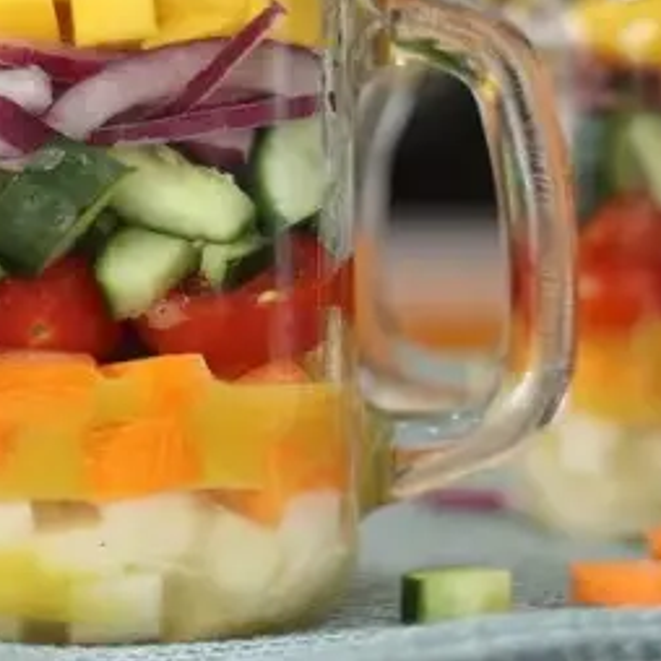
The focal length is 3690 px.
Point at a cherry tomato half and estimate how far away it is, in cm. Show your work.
Pixel: (253, 313)
Edge pixels: (147, 344), (350, 282)
Span in pixels = sqrt((350 - 147)^2 + (344 - 282)^2) = 212 px
Actual span: about 3.0 cm
Distance = focal length * actual span / span in pixels = 3690 * 3.0 / 212 = 52.2 cm
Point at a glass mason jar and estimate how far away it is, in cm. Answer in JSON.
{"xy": [84, 212], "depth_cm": 51.4}
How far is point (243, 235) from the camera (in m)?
0.526
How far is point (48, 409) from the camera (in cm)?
51.4
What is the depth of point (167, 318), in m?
0.518
